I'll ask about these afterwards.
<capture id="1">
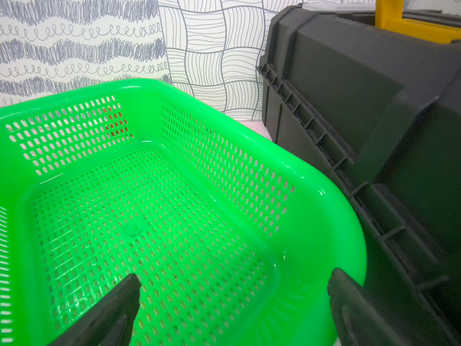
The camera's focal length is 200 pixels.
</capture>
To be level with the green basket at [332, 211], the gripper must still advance 48 mm.
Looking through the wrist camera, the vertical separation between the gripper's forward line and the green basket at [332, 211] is 3 mm up.
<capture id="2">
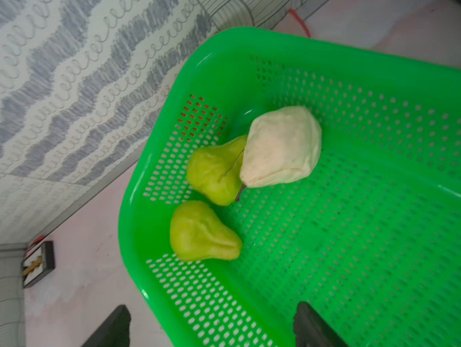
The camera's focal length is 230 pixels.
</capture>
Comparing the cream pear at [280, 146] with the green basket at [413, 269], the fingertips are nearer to the cream pear.
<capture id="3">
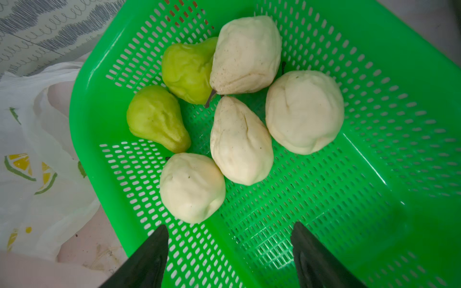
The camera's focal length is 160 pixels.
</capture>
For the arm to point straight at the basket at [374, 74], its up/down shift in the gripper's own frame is 75 mm up.
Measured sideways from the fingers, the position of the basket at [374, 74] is 111 mm to the right.
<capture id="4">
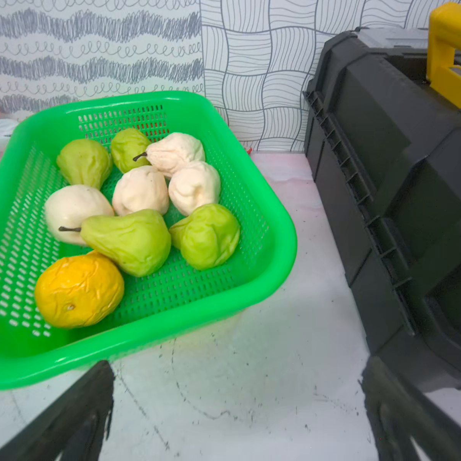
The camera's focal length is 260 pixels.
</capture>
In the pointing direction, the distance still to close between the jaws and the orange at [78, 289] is 111 mm.
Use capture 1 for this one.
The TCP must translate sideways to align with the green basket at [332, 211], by 69 mm to the right.
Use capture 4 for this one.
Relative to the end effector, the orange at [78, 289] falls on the left.
